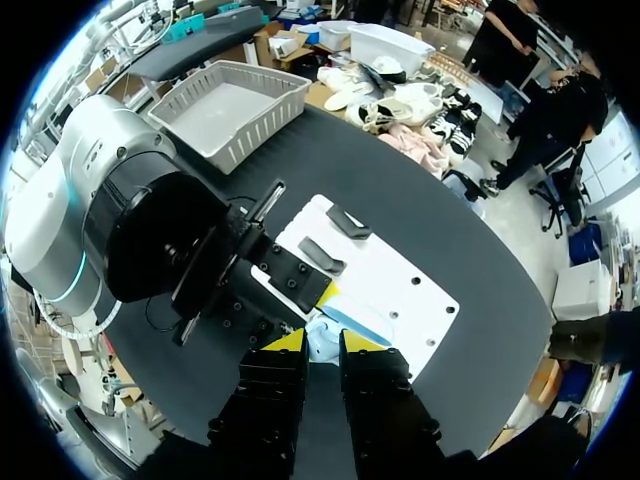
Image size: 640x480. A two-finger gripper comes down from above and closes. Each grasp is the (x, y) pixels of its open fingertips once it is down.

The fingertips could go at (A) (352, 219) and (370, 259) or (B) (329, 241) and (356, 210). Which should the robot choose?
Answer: B

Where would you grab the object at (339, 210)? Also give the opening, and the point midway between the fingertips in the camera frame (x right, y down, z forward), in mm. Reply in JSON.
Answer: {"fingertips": [[337, 238], [355, 217]], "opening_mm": 42, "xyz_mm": [32, -34, 303]}

